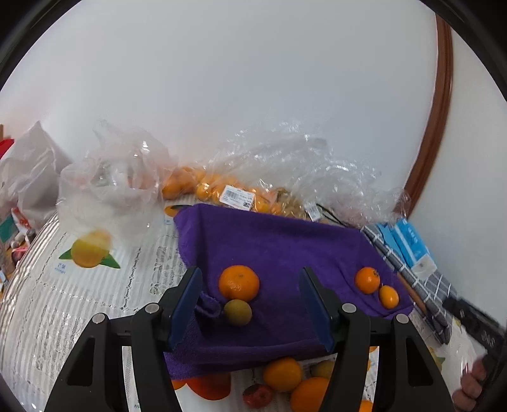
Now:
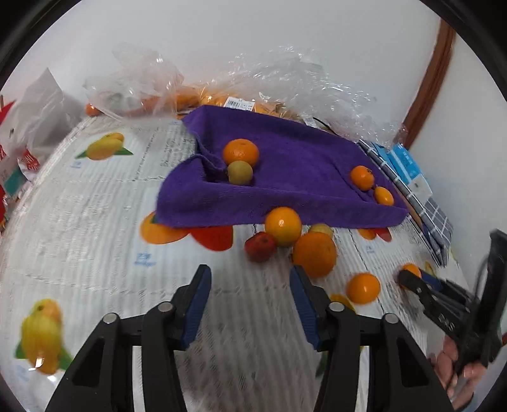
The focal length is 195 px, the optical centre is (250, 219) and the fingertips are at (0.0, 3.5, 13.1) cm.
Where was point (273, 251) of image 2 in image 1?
[271, 400]
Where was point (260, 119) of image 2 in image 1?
[260, 220]
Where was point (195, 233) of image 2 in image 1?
[192, 384]
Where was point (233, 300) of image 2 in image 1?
out of view
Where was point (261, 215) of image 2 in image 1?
[260, 366]
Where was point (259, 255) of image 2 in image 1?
[257, 405]
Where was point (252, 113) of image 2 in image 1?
[251, 214]
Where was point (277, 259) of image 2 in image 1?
[275, 403]
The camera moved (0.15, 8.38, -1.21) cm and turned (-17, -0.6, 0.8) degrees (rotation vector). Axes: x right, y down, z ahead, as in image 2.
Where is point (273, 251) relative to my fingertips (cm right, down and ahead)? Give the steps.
In image 1: (271, 400)
Lens distortion: too large to triangulate
Depth ≈ 15.6 cm
Right of the camera = (x - centre x) × depth / focal length = (273 - 250) × 15.6 / 195 = 1.8 cm
Down from the camera = (y - centre y) × depth / focal length = (251 - 219) × 15.6 / 195 = 2.6 cm
From the fingertips = (right, down, depth) - fingertips = (1.8, 2.6, 15.6) - (0.0, 3.5, 13.1) = (1.8, -0.9, 2.5) cm
If I closed now, would that point be between the fingertips? no
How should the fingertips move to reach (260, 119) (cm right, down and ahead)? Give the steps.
In image 1: (260, 220)
Lens distortion: too large to triangulate
Depth ≈ 30.2 cm
Right of the camera ≈ 1.7 cm
Down from the camera ≈ -17.1 cm
From the fingertips = (right, down, depth) - fingertips = (1.7, -17.1, 30.2) - (0.0, 3.5, 13.1) = (1.7, -20.6, 17.1) cm
If I closed now, would that point be between the fingertips? no
